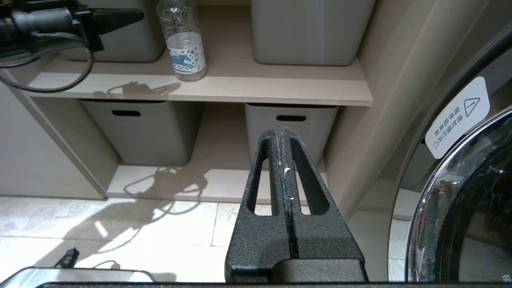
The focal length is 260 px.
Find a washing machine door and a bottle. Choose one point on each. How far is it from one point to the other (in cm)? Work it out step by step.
Washing machine door: pixel (460, 207), depth: about 31.8 cm
Bottle: pixel (182, 39), depth: about 49.5 cm
Difference in the image plane: about 48.0 cm
Depth difference = 49.5 - 31.8 = 17.7 cm
Distance = sqrt(difference in the image plane^2 + depth difference^2) = sqrt(48.0^2 + 17.7^2) = 51.2 cm
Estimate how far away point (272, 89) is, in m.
0.55
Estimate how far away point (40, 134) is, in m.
0.62
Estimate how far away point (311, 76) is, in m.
0.58
